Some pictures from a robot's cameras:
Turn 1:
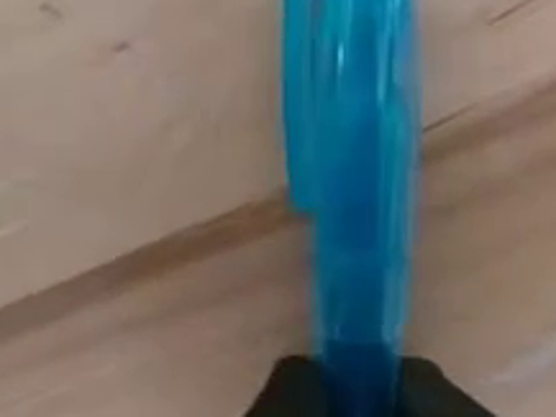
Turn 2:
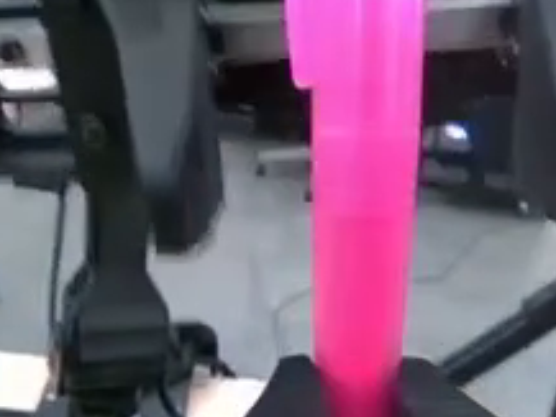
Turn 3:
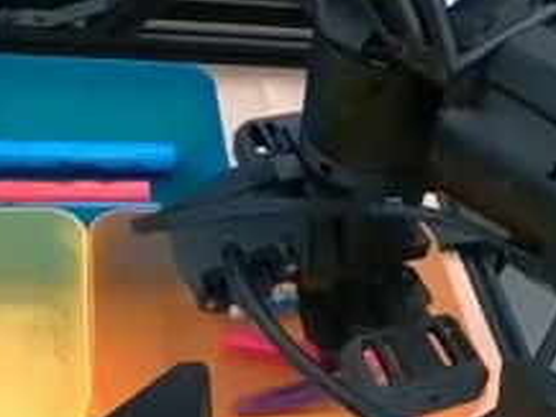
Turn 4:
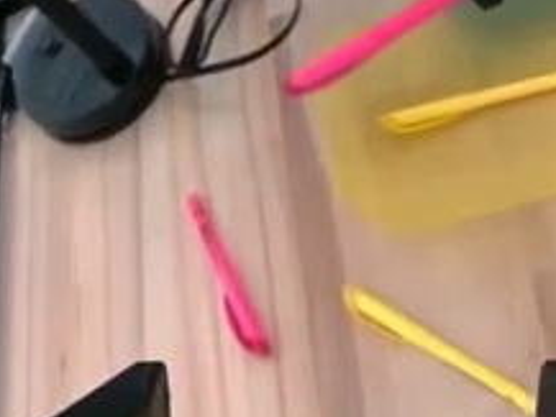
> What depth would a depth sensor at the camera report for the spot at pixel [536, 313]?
46.5 centimetres
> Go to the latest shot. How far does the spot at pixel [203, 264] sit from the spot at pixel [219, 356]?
6.9 centimetres
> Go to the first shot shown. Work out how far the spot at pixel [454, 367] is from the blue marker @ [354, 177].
3.9 centimetres
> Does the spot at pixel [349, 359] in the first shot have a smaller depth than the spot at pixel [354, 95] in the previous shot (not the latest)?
Yes
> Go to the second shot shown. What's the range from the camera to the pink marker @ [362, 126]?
9.1 centimetres
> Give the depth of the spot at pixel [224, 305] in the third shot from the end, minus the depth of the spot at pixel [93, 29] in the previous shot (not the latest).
221.1 centimetres
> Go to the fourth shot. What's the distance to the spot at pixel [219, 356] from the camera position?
53.2 centimetres
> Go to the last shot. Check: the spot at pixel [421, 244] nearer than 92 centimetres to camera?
Yes
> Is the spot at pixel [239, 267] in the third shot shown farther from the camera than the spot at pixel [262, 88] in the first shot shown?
Yes
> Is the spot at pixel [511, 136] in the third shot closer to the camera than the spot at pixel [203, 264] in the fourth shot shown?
Yes
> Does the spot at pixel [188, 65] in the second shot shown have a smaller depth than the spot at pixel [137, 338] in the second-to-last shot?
Yes
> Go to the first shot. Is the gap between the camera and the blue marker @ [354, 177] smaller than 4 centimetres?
No
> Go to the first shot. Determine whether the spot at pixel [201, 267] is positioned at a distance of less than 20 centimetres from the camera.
Yes
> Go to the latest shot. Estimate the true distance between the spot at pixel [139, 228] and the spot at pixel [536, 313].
28.7 centimetres
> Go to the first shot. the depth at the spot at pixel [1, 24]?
9.7 centimetres
